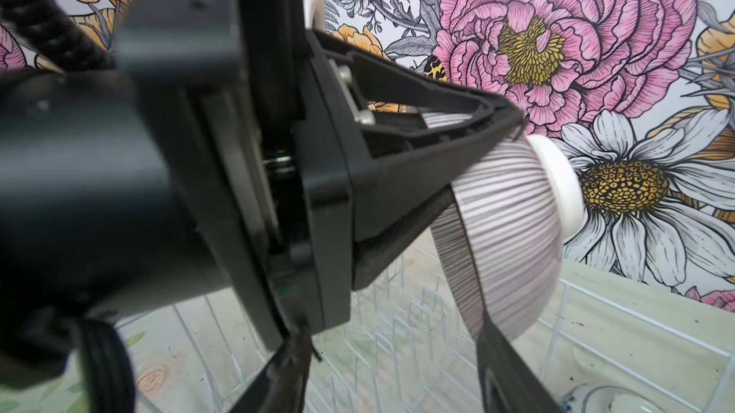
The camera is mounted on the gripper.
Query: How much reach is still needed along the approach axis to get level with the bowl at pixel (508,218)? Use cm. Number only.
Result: 2.0
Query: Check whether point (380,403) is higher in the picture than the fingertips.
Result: no
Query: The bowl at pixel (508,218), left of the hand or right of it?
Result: right
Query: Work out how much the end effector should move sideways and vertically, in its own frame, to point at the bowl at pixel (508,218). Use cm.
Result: 3.9 right / 2.9 up
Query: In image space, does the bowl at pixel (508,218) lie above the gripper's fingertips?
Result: yes
